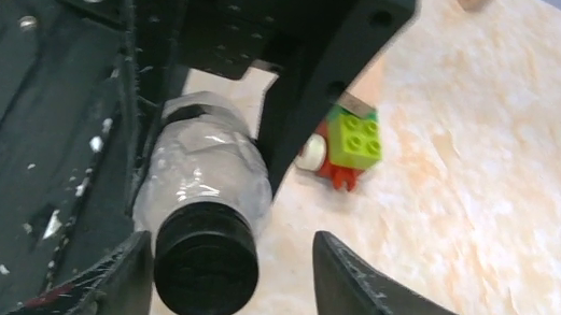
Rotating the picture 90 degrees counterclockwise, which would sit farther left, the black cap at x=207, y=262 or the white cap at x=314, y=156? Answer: the white cap
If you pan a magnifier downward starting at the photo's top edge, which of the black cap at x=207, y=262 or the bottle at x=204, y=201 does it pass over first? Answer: the bottle
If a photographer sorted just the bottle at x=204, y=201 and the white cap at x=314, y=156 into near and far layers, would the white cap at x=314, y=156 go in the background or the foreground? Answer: the background
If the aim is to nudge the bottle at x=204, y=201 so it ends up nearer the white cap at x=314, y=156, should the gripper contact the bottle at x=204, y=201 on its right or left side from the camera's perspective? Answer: left
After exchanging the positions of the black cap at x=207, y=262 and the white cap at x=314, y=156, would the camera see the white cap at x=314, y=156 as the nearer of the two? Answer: yes
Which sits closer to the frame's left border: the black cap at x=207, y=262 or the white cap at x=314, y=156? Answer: the black cap
